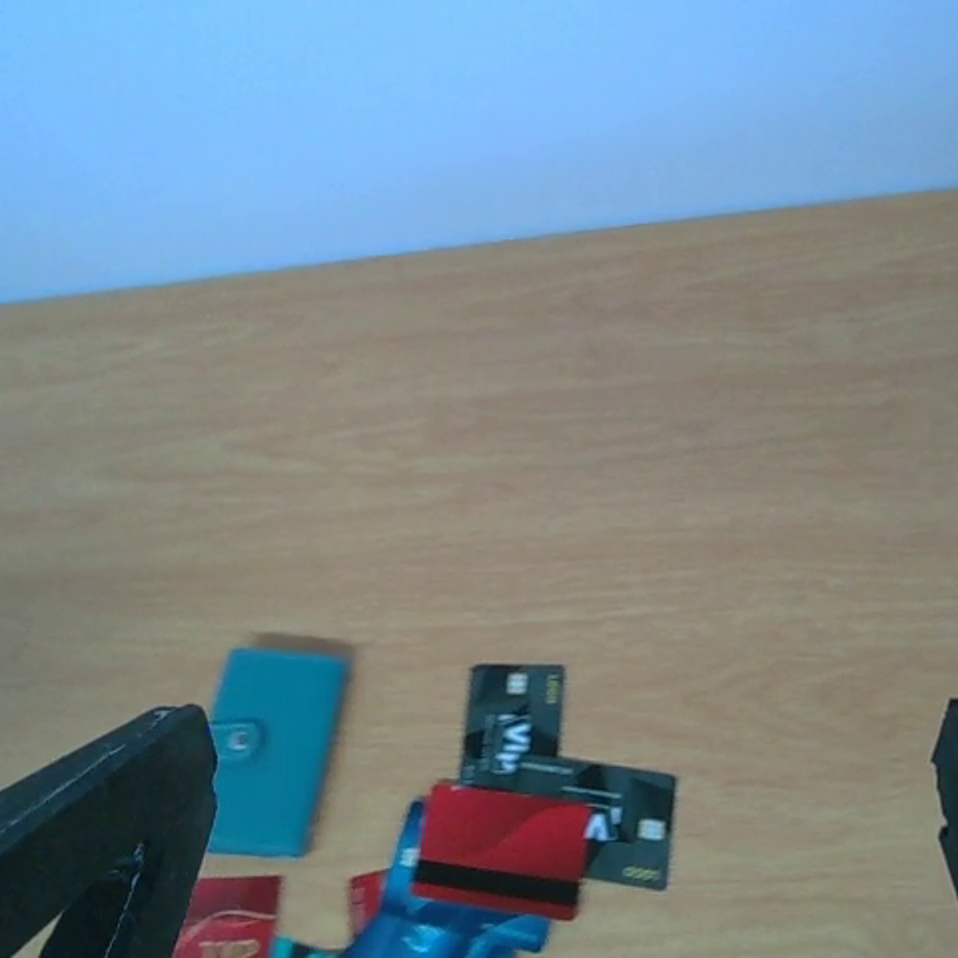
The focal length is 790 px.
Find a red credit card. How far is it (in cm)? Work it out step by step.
Location: (499, 849)
Edge pixels: (421, 837), (585, 863)
Size in the image = √((585 − 421)² + (863 − 837)²) = 166 px
True size ≈ 8.5 cm
Depth = focal length × true size ÷ size in the image = 790 × 8.5 ÷ 166 = 40.5 cm
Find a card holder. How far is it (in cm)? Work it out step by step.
Location: (274, 717)
Edge pixels: (243, 852), (289, 652)
Size in the image = √((289 − 243)² + (852 − 652)²) = 205 px
True size ≈ 10.5 cm
Depth = focal length × true size ÷ size in the image = 790 × 10.5 ÷ 205 = 40.5 cm
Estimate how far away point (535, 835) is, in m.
0.391
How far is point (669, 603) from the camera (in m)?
0.444
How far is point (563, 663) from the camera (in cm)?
43.8
